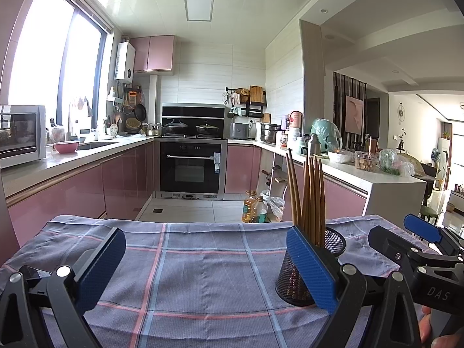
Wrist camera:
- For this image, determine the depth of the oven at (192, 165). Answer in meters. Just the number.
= 2.47
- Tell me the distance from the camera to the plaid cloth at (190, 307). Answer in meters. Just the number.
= 0.22
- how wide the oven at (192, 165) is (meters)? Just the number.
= 0.82
